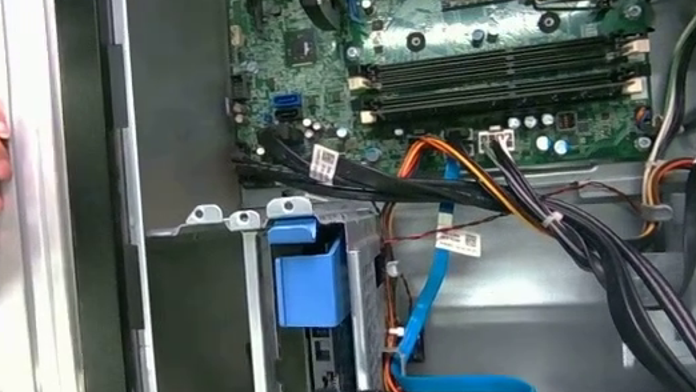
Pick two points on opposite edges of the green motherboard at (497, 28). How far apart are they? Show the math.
Physical size ≈ 24.8 cm
Endpoints: (230, 28), (650, 28)
Size in pixels = 650 - 230 = 420 px
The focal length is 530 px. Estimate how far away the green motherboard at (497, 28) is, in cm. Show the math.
Depth = focal length · physical size / size in pixels = 530 · 24.8 / 420 = 31.3 cm
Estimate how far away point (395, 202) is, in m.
0.273
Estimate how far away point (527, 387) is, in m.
0.191
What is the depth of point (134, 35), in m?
0.226
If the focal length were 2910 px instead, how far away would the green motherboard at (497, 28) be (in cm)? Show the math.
Depth = focal length · physical size / size in pixels = 2910 · 24.8 / 420 = 171.8 cm
